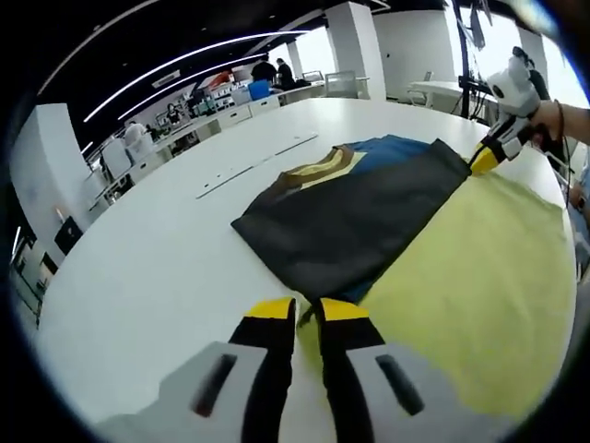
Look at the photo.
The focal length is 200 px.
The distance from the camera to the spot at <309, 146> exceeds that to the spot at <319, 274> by 23 cm.
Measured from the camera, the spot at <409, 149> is 27 cm away.
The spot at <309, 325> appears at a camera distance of 12 cm.
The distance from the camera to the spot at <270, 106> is 211 cm.
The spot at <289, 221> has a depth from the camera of 21 cm.
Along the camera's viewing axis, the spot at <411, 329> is 10 cm out.
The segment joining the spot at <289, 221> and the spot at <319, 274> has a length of 8 cm.
